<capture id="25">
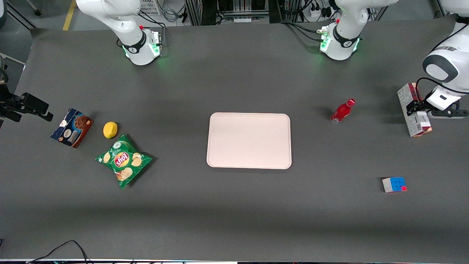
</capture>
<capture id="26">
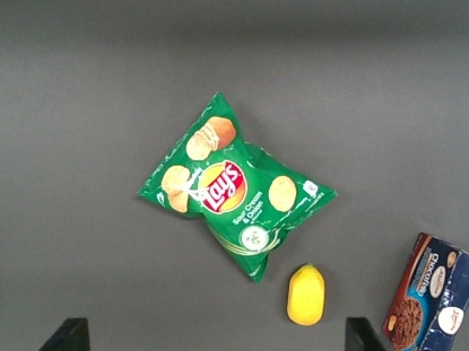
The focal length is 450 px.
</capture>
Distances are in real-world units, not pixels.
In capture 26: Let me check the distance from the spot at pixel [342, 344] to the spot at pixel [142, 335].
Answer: About 27.9 cm, straight-line.
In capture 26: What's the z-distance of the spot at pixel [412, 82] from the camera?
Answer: Around 58.5 cm.
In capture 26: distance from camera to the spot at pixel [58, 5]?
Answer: That's 57.7 cm.
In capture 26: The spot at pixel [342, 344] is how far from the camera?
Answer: I'd say 63.3 cm.
